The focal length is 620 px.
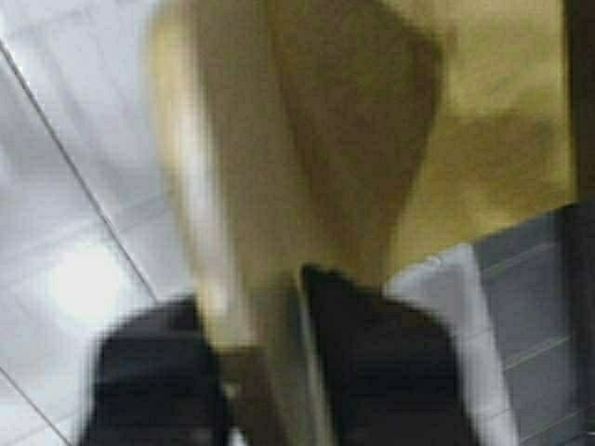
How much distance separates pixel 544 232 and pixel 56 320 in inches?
33.37

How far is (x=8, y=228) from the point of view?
33.70 inches

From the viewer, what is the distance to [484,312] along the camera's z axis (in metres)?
1.162

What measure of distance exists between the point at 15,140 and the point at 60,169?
2.62 inches

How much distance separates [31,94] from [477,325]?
0.859 m

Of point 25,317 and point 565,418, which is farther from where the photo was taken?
point 565,418

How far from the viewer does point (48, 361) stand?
0.971 m

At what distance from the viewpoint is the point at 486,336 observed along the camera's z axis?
1192 mm

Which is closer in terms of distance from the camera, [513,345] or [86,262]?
[86,262]

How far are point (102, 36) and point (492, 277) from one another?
0.774 meters

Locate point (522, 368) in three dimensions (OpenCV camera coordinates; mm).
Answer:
(458, 260, 1259)

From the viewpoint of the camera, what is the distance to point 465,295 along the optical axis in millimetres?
1130

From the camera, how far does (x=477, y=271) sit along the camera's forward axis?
1.120m

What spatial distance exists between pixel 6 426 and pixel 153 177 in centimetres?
49.7

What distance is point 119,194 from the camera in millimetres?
873

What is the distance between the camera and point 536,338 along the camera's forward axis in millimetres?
1240

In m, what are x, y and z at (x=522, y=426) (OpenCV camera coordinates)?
(0.487, 0.406, 1.343)

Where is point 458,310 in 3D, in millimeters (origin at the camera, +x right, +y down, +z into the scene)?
(296, 129, 1141)

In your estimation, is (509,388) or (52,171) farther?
(509,388)

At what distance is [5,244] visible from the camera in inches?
34.07

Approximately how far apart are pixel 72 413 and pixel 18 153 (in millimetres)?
460
